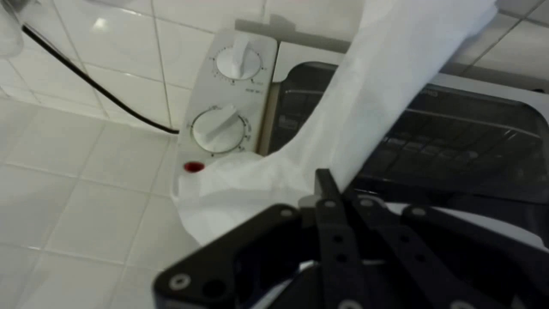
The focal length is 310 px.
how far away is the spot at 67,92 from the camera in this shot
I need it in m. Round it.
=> 0.48 m from the camera.
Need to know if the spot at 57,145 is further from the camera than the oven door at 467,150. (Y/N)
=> Y
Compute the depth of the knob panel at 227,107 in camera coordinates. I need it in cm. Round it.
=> Around 25 cm.
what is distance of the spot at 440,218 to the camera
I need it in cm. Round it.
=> 12 cm from the camera.
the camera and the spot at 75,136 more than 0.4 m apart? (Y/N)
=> Y
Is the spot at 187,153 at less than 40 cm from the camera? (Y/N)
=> Y
